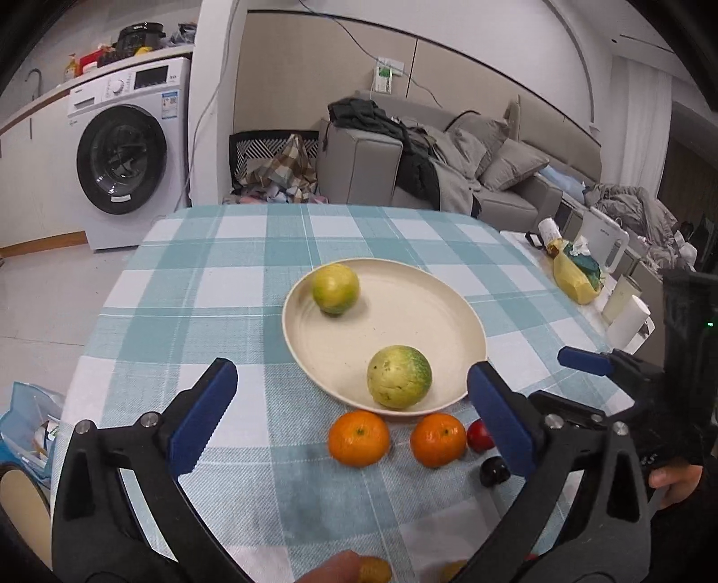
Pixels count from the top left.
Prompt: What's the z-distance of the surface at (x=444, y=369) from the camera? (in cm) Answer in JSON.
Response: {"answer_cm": 24.2}

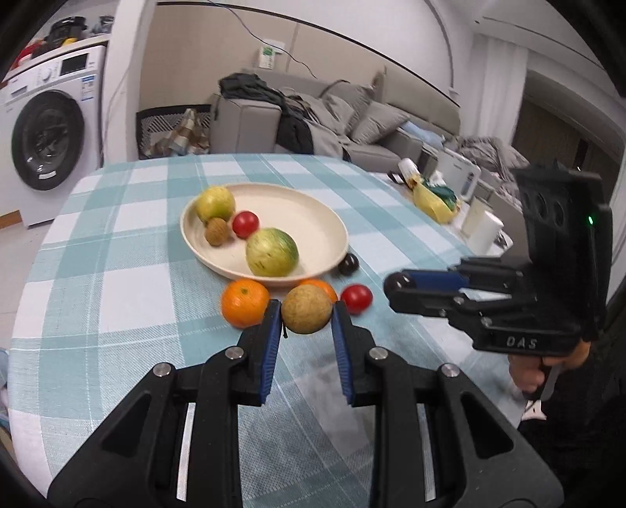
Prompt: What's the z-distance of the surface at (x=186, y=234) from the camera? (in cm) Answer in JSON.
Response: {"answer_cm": 22.9}

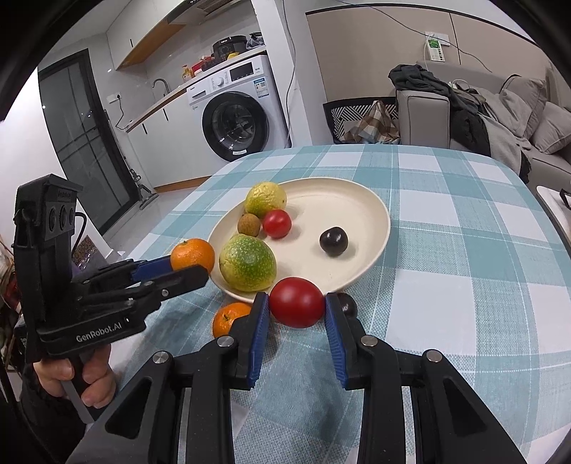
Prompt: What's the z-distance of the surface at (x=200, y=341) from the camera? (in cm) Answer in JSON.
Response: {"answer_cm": 17.3}

